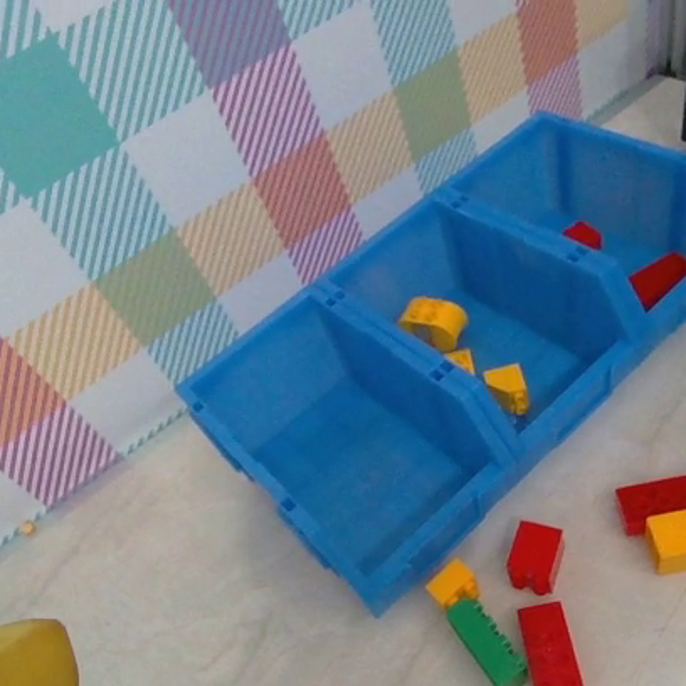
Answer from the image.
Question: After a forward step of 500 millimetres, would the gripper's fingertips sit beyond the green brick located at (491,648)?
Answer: Yes.

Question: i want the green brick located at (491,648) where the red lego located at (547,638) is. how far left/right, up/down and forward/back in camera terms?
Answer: 38 millimetres right, 5 millimetres up, 5 millimetres forward.

